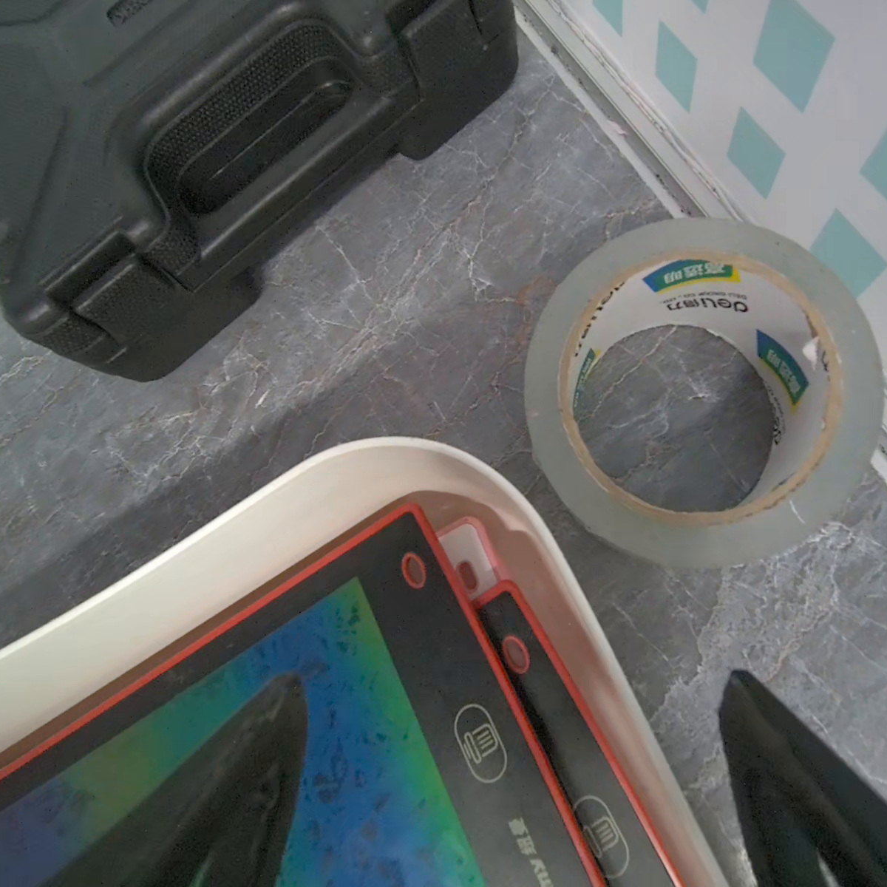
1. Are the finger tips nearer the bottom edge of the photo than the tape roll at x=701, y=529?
Yes
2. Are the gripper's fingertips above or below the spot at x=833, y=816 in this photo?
Above
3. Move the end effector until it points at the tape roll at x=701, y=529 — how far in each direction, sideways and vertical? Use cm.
Right: 5.1 cm, up: 0.3 cm
